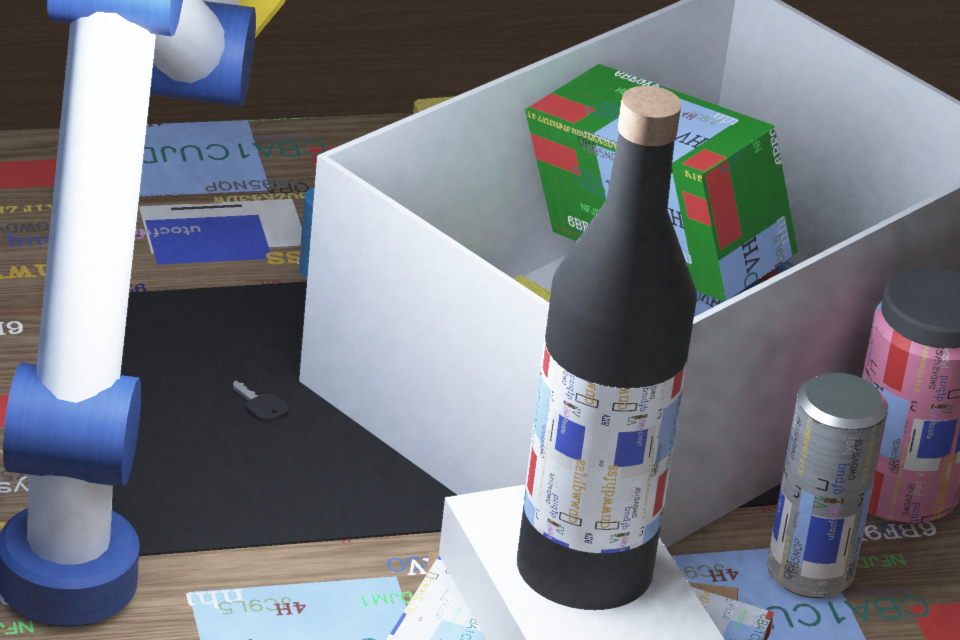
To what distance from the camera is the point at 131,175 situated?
1903 millimetres

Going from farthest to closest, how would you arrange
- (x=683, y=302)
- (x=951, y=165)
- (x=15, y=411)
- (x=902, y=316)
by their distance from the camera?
(x=951, y=165) → (x=902, y=316) → (x=15, y=411) → (x=683, y=302)

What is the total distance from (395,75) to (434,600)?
235.6 cm

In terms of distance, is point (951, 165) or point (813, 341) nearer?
point (813, 341)

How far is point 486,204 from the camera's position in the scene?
2244 millimetres

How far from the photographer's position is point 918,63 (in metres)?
4.397

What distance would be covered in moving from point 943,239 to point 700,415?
21.9 centimetres

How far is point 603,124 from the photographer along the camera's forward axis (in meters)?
2.179

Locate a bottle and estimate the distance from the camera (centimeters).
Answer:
(611, 380), 179.3 centimeters

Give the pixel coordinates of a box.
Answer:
[707,183]

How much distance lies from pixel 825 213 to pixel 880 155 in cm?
7.4

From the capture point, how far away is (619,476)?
1.830m

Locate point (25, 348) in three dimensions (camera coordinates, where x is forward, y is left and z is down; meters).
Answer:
(2.203, 0.288, 0.018)

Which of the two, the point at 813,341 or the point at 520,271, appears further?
the point at 520,271

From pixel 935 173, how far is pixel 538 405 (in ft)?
1.683

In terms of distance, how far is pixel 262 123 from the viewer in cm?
244.7

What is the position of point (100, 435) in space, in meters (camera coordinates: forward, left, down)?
(1.916, 0.210, 0.064)

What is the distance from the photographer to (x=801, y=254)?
2.367 metres

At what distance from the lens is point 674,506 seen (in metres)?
2.079
